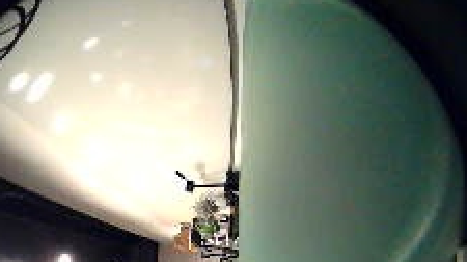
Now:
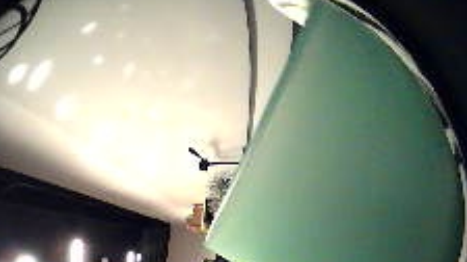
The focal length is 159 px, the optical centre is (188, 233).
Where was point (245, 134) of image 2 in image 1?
[228, 158]
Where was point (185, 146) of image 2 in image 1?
[173, 169]
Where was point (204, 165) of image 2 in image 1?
[190, 186]
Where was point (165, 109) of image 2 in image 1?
[154, 133]
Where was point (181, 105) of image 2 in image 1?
[169, 130]
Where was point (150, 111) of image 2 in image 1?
[140, 134]
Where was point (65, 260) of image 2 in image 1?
out of view
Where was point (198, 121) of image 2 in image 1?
[184, 145]
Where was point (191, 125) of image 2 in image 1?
[178, 149]
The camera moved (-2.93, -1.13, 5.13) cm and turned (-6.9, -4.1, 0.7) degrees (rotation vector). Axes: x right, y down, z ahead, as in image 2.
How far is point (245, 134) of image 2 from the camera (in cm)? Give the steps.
In image 1: (228, 158)
Lens distortion: too large to triangulate
Estimated depth: about 97.0 cm
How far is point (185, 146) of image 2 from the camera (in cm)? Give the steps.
In image 1: (173, 169)
Lens distortion: too large to triangulate
Estimated depth: about 121.1 cm
